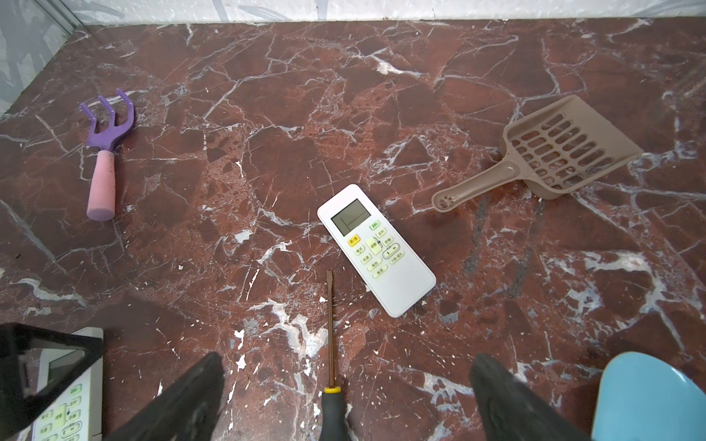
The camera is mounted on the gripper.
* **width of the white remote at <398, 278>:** 5 centimeters
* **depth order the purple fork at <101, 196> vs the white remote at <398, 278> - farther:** the purple fork
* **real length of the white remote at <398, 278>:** 13 centimeters
